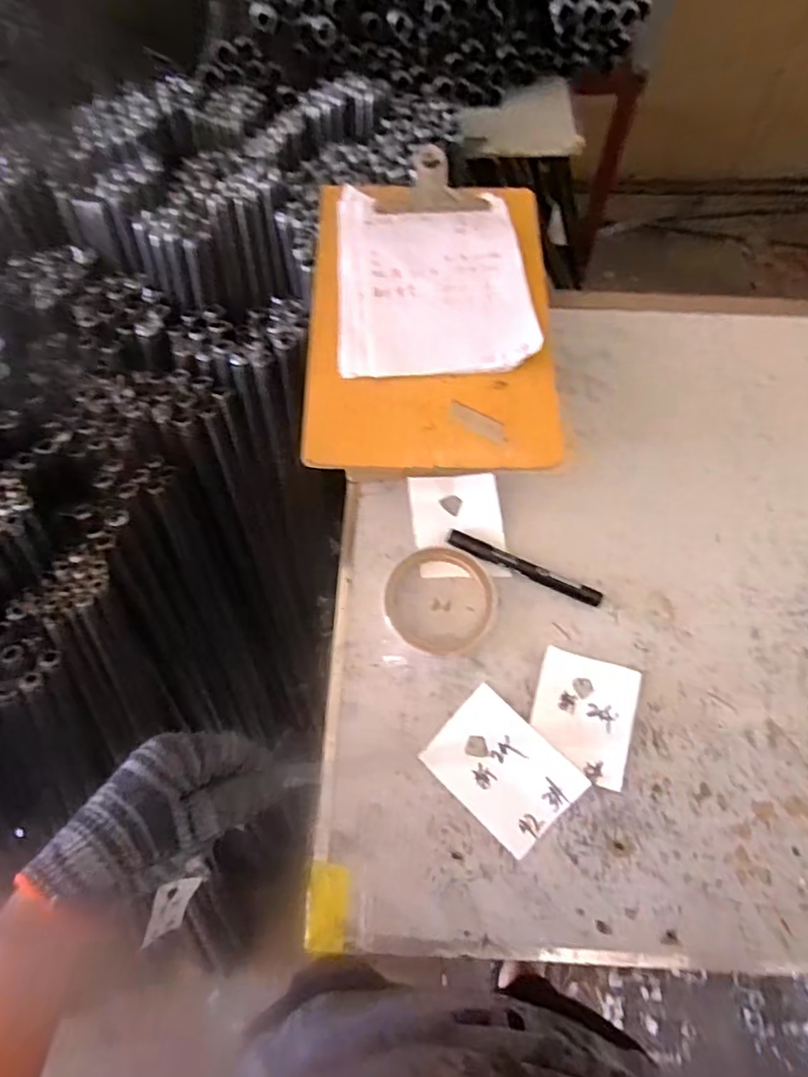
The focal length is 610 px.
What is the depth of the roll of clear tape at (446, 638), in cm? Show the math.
Edge pixels: (383, 601), (497, 601)
True size ≈ 9.6 cm
Size in pixels = 497 - 383 = 114 px
Depth = focal length × true size / size in pixels = 610 × 9.6 / 114 = 51.4 cm
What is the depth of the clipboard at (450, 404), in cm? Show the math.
Edge pixels: (499, 189), (497, 471)
True size ≈ 22.9 cm
Size in pixels = √((499 - 497)² + (471 - 189)²) = 282 px
Depth = focal length × true size / size in pixels = 610 × 22.9 / 282 = 49.5 cm
